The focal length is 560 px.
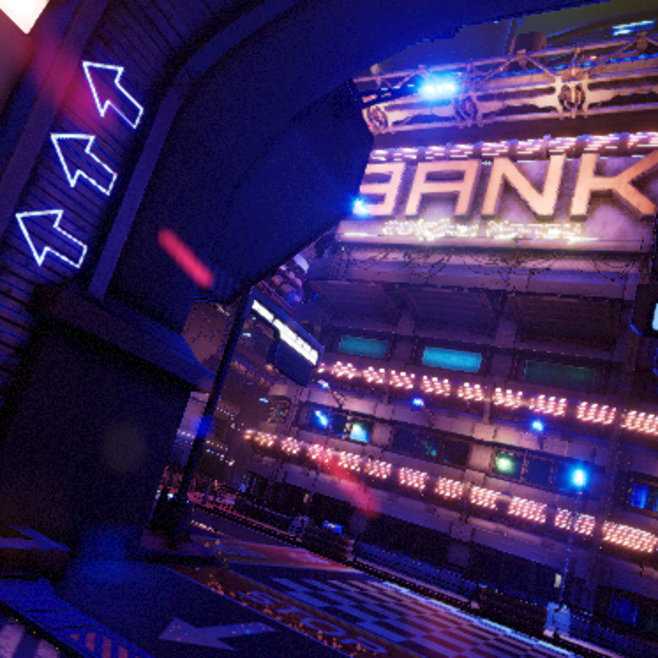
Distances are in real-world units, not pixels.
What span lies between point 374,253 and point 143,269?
943 inches

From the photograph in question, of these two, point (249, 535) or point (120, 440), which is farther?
point (249, 535)

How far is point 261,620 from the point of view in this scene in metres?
9.50

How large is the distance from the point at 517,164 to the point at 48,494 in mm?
28990

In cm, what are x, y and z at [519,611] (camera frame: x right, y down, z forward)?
(667, 1018, 2094)

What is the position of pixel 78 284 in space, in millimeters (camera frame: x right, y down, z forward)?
(-4296, -746, 9170)

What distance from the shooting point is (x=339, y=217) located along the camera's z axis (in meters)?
17.8

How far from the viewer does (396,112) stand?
3326 cm

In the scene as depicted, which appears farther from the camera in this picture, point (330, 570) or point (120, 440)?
point (330, 570)

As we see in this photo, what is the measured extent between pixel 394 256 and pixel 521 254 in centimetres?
667

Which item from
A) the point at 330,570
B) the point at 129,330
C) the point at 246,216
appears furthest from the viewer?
the point at 330,570

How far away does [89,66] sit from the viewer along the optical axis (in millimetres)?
9153

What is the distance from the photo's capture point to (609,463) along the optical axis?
25.2 meters

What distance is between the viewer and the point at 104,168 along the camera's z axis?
9644mm

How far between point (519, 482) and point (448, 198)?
15172 millimetres

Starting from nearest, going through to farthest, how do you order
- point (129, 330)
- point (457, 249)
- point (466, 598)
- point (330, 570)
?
point (129, 330), point (330, 570), point (466, 598), point (457, 249)

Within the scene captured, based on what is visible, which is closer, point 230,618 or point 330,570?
point 230,618

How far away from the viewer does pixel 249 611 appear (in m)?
9.81

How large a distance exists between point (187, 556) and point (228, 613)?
331 cm

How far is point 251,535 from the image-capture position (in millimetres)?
22891

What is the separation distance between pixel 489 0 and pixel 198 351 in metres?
35.8

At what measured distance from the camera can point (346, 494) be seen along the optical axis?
29110 mm

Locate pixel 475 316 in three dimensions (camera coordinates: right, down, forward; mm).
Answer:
(6900, -526, 28806)
